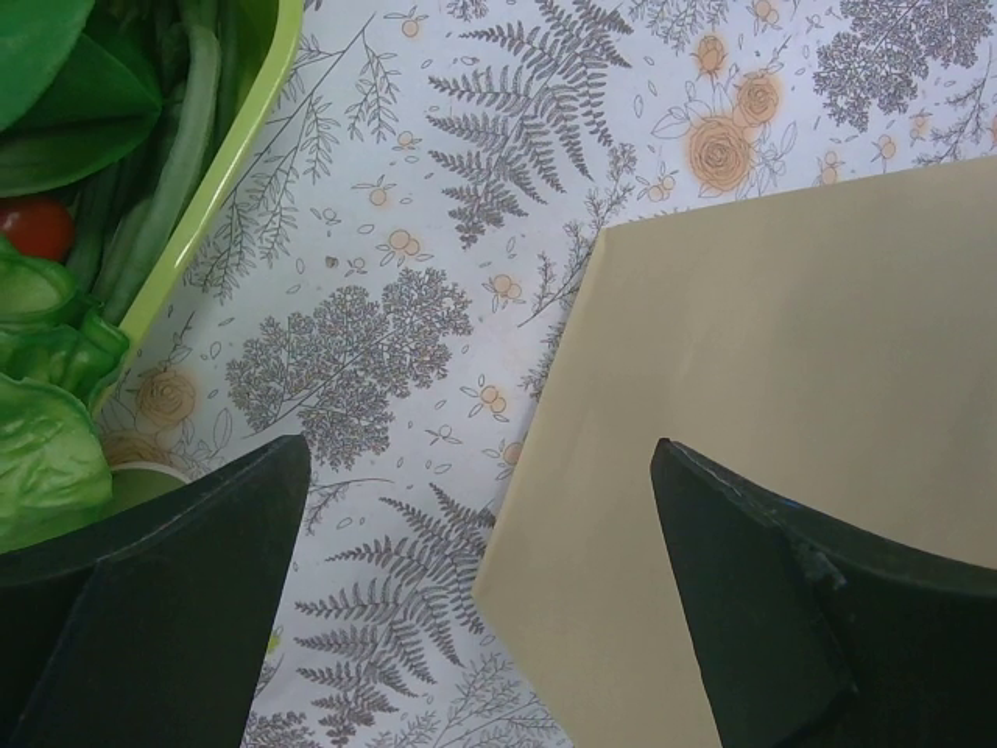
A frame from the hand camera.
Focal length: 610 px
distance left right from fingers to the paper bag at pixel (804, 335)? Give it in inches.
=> From here, 4.1 in to the right.
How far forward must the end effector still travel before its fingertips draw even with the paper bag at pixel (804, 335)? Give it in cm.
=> Close to 5.5 cm.
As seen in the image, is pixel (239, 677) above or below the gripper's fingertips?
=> Pixel (239, 677) appears below the gripper's fingertips in the image.
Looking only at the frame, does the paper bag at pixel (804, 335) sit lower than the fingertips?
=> No.
